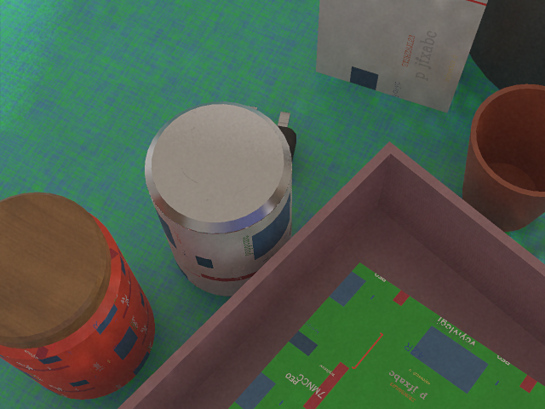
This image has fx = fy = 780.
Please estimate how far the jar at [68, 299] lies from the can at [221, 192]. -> Around 8.9cm, point to point.
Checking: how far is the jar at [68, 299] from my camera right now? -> Somewhere near 34.1cm.
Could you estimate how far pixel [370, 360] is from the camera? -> That's 38.3cm.
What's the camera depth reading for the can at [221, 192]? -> It's about 38.0cm away.
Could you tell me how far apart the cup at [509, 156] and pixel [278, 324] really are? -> approx 18.2cm
